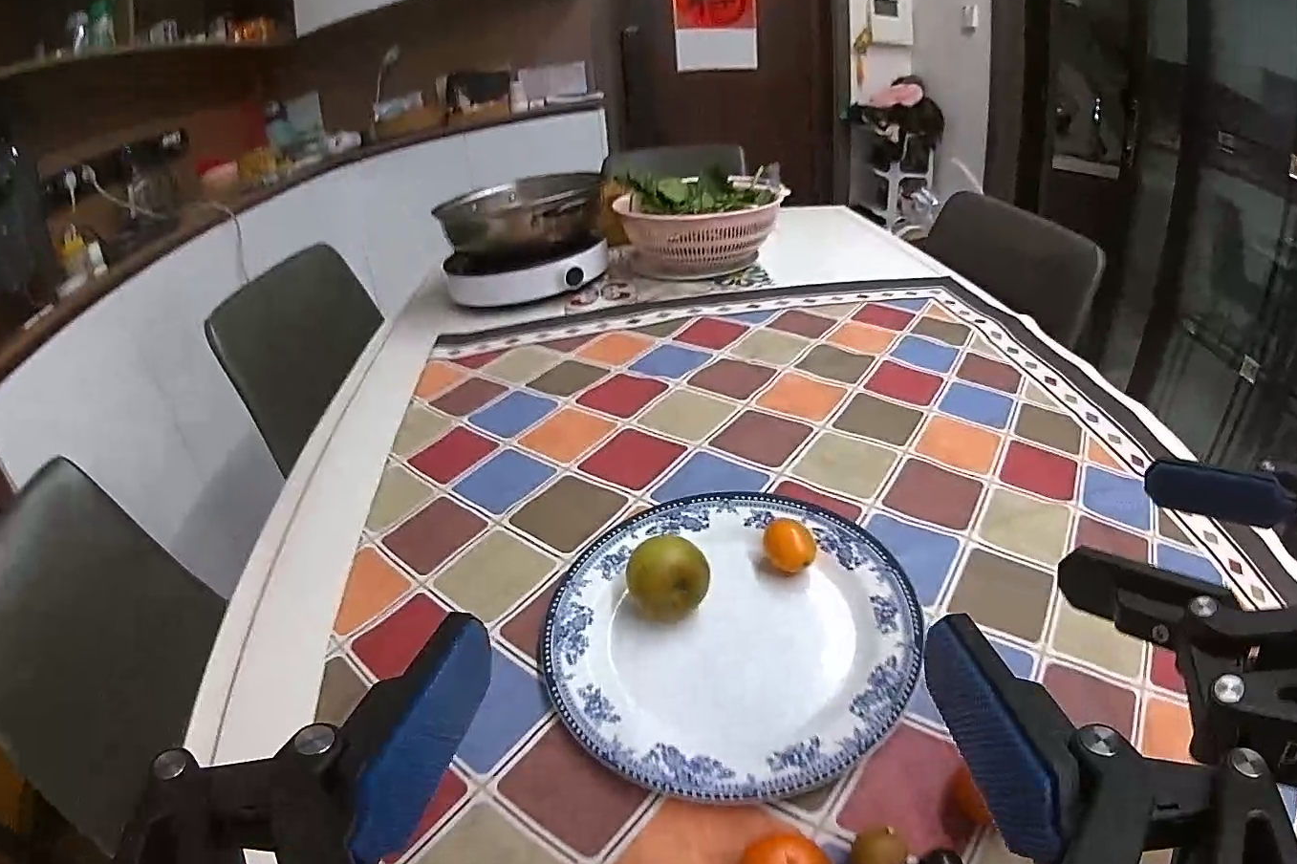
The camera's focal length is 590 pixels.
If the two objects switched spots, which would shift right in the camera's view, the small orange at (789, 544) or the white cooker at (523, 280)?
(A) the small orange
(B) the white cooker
B
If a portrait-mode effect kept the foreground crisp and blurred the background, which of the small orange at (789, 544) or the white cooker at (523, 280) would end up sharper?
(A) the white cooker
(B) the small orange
B
